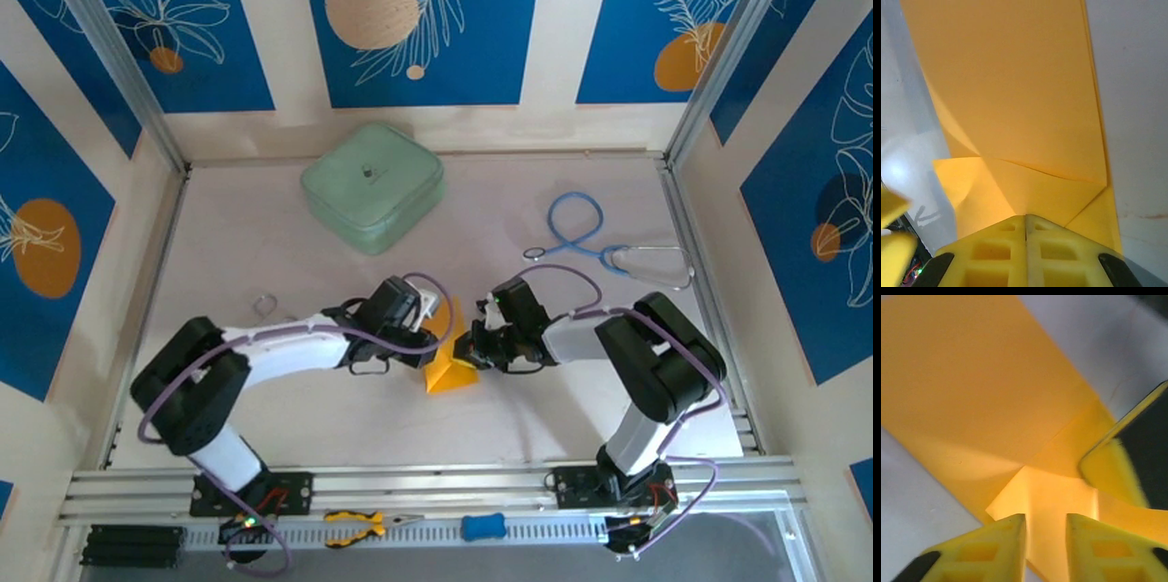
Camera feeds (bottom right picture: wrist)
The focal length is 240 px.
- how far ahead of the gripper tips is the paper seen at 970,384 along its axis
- Close to 5.3 centimetres.
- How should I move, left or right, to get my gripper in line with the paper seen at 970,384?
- I'm going with left.
